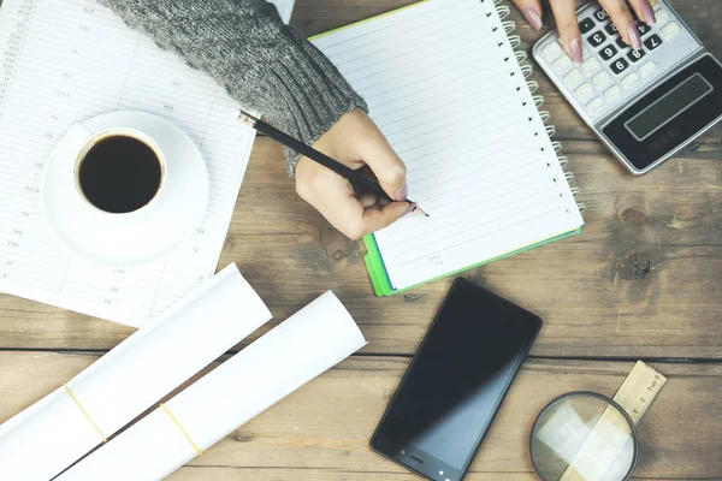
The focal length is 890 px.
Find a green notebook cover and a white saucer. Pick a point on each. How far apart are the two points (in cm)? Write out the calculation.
Green notebook cover: pixel (383, 275), depth: about 68.8 cm
White saucer: pixel (137, 224), depth: about 63.8 cm
Difference in the image plane: about 18.1 cm
Depth difference = 68.8 - 63.8 = 5.0 cm
Distance = sqrt(difference in the image plane^2 + depth difference^2) = sqrt(18.1^2 + 5.0^2) = 18.8 cm
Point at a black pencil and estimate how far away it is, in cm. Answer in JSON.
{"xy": [321, 159], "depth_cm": 62.5}
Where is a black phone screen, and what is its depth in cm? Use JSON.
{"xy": [455, 382], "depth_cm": 68.9}
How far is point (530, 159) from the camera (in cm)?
69.3
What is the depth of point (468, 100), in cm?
69.5
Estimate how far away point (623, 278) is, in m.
0.704
